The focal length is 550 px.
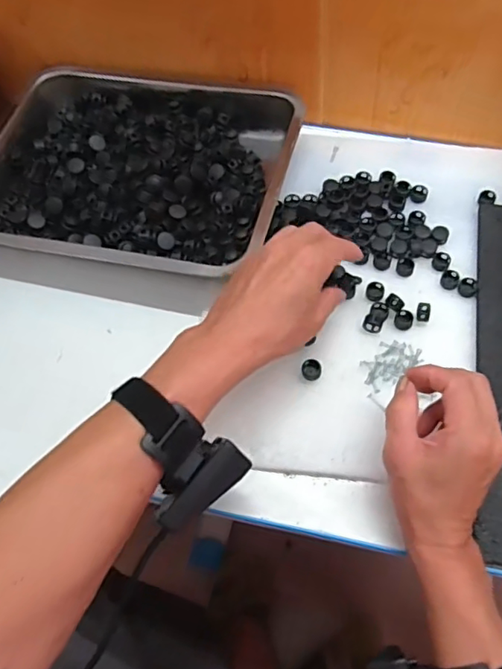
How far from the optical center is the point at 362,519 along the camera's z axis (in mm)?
425

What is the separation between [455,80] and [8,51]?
483 millimetres

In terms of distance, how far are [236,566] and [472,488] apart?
29.52 inches

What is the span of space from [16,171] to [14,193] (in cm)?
2.5

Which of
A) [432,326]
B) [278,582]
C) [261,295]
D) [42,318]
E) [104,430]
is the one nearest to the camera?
[104,430]

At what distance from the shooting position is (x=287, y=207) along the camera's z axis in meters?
0.565

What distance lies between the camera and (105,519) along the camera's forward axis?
0.313m

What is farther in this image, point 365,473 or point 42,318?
point 42,318

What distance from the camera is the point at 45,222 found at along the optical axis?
0.586m

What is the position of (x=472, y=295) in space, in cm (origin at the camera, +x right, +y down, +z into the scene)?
(20.8, -3.5, 49.8)

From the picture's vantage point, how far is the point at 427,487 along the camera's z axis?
0.355 m

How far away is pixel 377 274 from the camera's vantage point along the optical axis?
0.520 meters

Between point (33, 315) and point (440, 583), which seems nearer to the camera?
point (440, 583)

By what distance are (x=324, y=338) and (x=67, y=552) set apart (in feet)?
0.904

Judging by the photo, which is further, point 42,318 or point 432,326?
point 42,318

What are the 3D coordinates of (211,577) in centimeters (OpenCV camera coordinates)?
(-6.9, 45.0, 100.2)

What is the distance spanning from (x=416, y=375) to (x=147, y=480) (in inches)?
7.97

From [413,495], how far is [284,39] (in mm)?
464

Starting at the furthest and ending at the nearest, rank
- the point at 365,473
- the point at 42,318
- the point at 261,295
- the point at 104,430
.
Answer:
1. the point at 42,318
2. the point at 365,473
3. the point at 261,295
4. the point at 104,430

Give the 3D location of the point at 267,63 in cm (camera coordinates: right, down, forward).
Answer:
(2.2, -28.2, 60.6)

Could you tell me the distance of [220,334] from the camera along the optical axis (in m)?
0.382

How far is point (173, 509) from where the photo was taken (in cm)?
36.4

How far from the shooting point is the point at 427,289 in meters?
0.508
